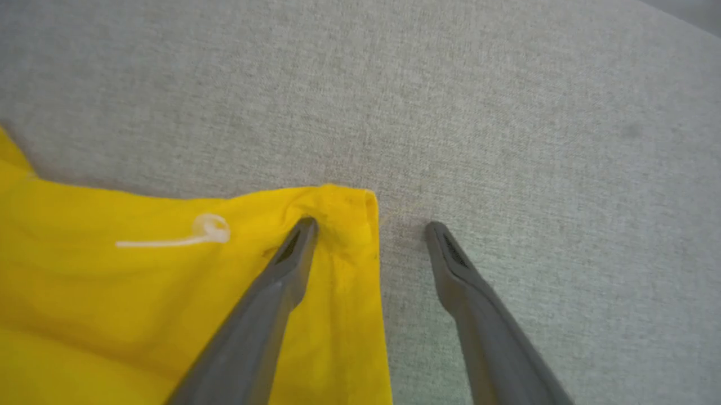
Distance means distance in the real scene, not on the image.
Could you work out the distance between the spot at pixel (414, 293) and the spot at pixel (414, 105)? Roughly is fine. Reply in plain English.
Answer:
Somewhere around 0.07 m.
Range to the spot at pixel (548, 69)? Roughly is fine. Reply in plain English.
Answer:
0.12 m, roughly.
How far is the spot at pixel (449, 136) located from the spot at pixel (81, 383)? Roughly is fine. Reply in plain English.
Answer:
Straight line: 0.15 m.
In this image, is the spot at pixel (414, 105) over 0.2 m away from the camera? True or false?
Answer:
False
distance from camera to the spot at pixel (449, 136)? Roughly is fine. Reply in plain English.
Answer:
The camera is 0.11 m from the spot at pixel (449, 136).
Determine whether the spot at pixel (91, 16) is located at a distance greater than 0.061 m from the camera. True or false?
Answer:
True
